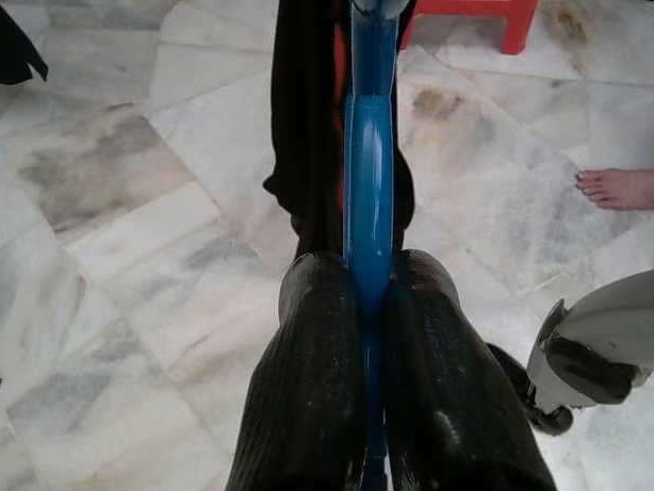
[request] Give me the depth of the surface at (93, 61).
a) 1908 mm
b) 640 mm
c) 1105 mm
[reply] c)
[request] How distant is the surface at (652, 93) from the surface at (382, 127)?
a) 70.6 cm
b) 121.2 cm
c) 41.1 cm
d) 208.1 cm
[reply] b)
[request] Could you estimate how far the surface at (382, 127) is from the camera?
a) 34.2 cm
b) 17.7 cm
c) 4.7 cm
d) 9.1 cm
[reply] d)
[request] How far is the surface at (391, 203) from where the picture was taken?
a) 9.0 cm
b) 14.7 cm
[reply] a)
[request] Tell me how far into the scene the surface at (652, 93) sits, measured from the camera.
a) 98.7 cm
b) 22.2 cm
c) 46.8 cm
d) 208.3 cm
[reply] a)
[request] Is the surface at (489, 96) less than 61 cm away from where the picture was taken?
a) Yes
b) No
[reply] b)
